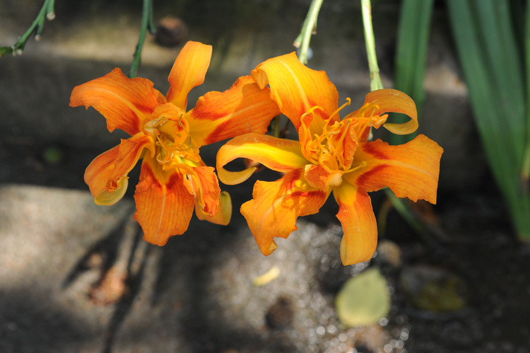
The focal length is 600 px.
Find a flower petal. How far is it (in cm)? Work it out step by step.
Location: (399, 168)
Edge pixels: (345, 175), (439, 169)
Apparent size = √((439 - 345)² + (175 - 169)²) = 94 px
Real size ≈ 5.2 cm
Depth = focal length × real size / apparent size = 600 × 5.2 / 94 = 33.2 cm
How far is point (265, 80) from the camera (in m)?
0.336
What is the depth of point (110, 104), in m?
0.338
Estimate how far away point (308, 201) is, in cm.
33.9
